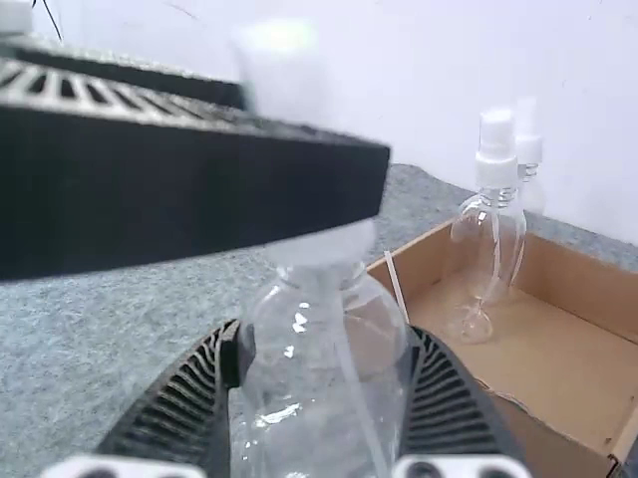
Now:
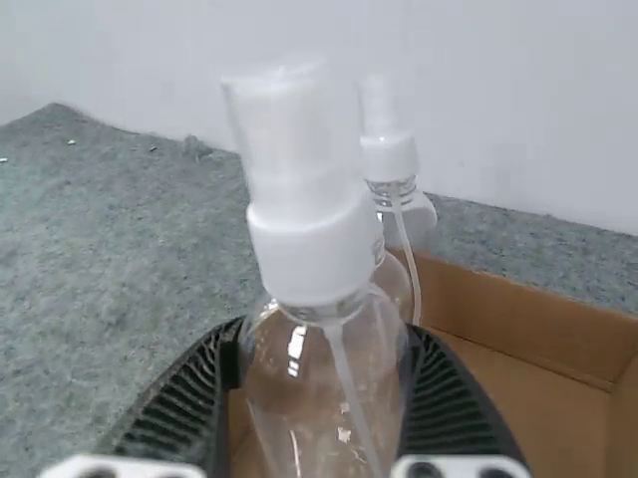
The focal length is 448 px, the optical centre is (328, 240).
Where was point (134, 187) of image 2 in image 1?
hidden
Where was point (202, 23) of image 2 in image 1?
[378, 57]
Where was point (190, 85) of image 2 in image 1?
[354, 101]
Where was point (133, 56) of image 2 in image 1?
[314, 74]
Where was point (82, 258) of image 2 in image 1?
hidden
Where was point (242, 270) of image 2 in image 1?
[381, 233]
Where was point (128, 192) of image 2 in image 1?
hidden
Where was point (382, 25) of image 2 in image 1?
[521, 76]
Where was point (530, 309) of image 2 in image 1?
[603, 280]
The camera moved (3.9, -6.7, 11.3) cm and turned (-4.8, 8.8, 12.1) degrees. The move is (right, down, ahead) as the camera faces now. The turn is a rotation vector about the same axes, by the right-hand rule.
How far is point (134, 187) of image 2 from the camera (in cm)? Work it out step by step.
Match in image 1: hidden, so can't triangulate
Estimated depth ~ 41.3 cm
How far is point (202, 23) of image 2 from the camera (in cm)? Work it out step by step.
Match in image 1: (378, 57)
Lens distortion: small
Corrected for the turn = (378, 57) rotated by (4.8, -8.8, -12.1) degrees = (265, 12)
Parallax in x = 265 - 202 = 63 px
Pixels from centre = 265 - 328 = -63 px
Depth = (focal length * move right - pixels from centre * move ahead) / parallax = (448 * 3.9 - (-63) * 11.3) / 63 = (1747.2 - (-711.9)) / 63 = 2459.1 / 63 = 39.0 cm
